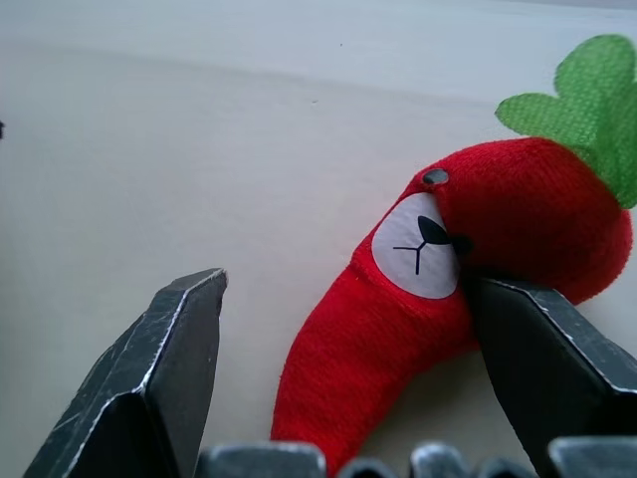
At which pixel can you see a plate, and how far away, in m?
I can't see the plate here.
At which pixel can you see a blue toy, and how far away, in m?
This photo doesn't show any blue toy.
From this vantage point, how far off is the soft red plush toy near (418, 300)? Tell me briefly.
0.093 m, roughly.
